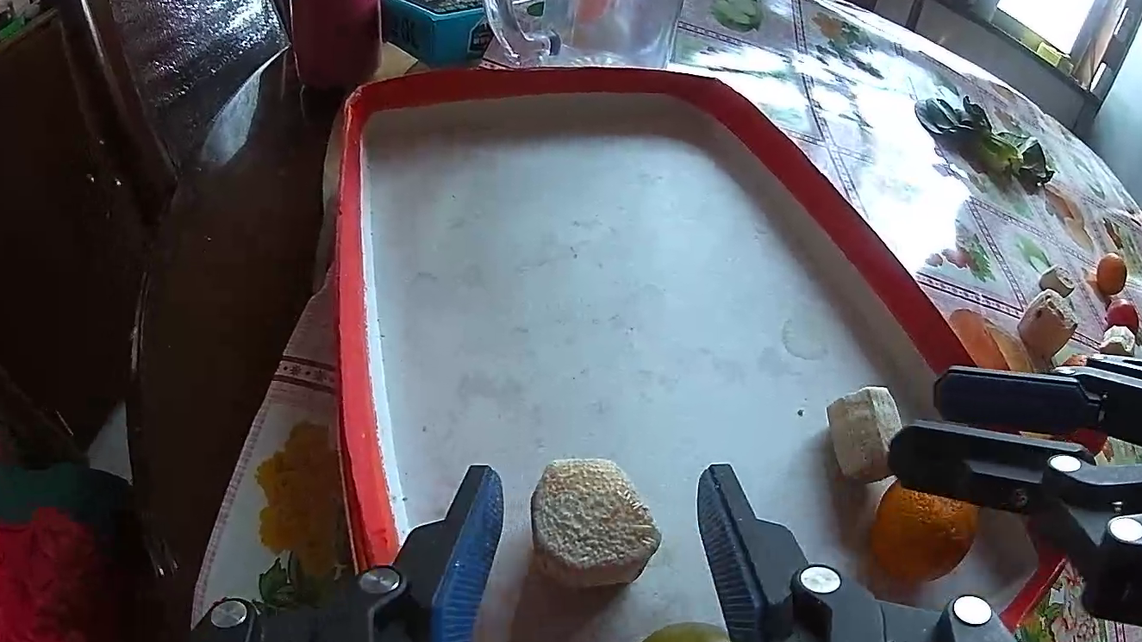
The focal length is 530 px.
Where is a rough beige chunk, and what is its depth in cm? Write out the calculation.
Pixel: (594, 524)
Endpoints: (532, 526), (652, 518)
Size in pixels = √((652 - 532)² + (526 - 518)²) = 120 px
True size ≈ 2.6 cm
Depth = focal length × true size / size in pixels = 530 × 2.6 / 120 = 11.5 cm
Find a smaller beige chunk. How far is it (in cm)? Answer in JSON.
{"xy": [863, 430], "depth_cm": 15.0}
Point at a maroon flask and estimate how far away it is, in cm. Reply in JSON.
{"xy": [335, 1], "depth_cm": 28.4}
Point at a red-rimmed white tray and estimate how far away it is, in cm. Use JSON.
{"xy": [349, 258], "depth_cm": 15.2}
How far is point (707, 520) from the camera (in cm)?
11.1
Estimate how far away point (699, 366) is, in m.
0.180
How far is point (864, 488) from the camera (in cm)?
15.8
